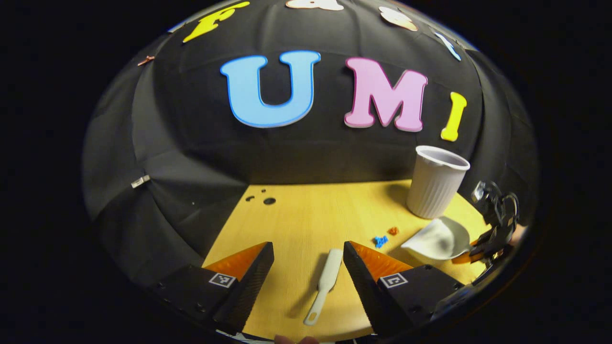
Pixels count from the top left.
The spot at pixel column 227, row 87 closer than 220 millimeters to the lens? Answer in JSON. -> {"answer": false}
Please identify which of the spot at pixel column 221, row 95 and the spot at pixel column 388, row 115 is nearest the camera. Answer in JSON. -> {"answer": "spot at pixel column 221, row 95"}
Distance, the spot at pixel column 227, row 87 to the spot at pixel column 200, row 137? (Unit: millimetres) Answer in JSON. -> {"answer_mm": 245}
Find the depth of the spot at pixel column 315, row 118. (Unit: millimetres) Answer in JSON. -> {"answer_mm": 481}
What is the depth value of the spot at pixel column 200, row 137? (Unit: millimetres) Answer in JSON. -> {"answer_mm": 478}
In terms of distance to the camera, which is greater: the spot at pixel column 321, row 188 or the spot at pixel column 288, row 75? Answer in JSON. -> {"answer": "spot at pixel column 321, row 188"}
